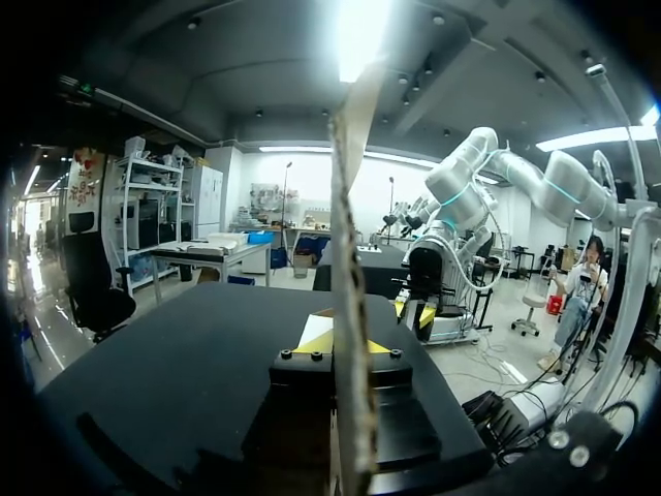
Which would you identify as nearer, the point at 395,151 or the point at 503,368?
the point at 503,368

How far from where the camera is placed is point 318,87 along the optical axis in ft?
9.654

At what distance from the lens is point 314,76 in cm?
263.0

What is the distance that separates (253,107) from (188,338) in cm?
482.5

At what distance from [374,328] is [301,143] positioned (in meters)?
4.502

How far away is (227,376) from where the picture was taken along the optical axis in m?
0.285

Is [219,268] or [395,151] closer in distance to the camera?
[219,268]

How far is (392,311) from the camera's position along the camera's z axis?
2.021 feet

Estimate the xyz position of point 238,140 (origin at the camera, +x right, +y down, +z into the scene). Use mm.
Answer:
(-2287, -2588, 3981)

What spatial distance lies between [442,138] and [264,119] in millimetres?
4047

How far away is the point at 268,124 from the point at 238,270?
3175 mm

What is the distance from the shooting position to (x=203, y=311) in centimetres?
49.3

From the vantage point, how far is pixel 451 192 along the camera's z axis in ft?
1.505

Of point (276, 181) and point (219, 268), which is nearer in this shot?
point (219, 268)

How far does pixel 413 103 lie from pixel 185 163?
3.898 metres

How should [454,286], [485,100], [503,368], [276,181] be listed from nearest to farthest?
[503,368] < [454,286] < [485,100] < [276,181]

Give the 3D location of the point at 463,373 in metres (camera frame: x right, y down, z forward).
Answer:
(0.904, 0.868, 1.243)

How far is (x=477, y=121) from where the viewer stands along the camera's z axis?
3131mm

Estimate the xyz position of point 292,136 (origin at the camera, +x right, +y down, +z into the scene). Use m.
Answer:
(-1.008, -2.518, 4.049)

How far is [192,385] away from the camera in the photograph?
23.7cm

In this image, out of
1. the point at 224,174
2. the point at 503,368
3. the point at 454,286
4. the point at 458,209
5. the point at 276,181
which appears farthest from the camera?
the point at 276,181

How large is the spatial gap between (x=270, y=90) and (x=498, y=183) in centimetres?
566.8

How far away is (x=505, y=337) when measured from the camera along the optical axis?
1666 millimetres
